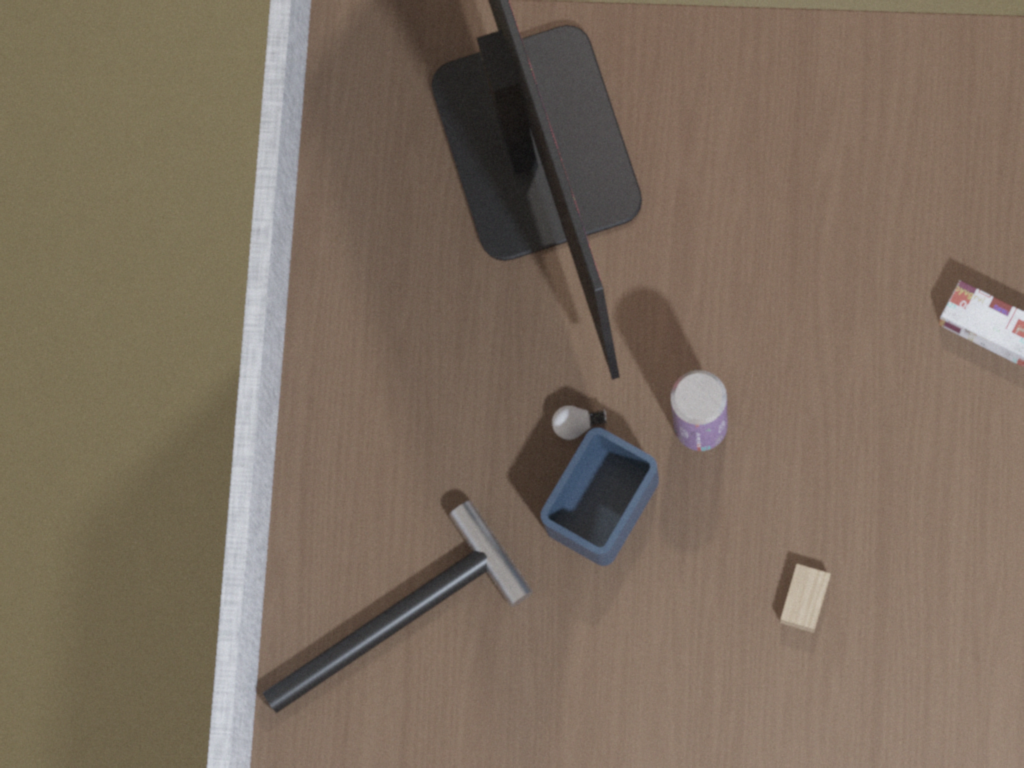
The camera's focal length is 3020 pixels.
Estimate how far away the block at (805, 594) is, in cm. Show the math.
True span ~ 6.0 cm
Opposite edges: (796, 627), (813, 569)
Span in pixels = sqrt((813 - 796)**2 + (627 - 569)**2) = 60 px
Distance from the camera = focal length * true span / span in pixels = 3020 * 6.0 / 60 = 302.0 cm
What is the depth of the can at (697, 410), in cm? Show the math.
True span ~ 5.1 cm
Opposite edges: (672, 410), (726, 410)
Span in pixels = 726 - 672 = 54 px
Distance from the camera = focal length * true span / span in pixels = 3020 * 5.1 / 54 = 285.2 cm
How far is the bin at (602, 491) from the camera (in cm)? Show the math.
True span ~ 11.7 cm
Opposite edges: (569, 548), (630, 445)
Span in pixels = sqrt((630 - 569)**2 + (548 - 445)**2) = 120 px
Distance from the camera = focal length * true span / span in pixels = 3020 * 11.7 / 120 = 294.4 cm
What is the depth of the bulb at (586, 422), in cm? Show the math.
True span ~ 5.4 cm
Opposite edges: (552, 422), (606, 422)
Span in pixels = 606 - 552 = 54 px
Distance from the camera = focal length * true span / span in pixels = 3020 * 5.4 / 54 = 302.0 cm
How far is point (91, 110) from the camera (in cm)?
407.8
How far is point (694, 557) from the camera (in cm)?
297.6
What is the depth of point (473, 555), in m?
2.969
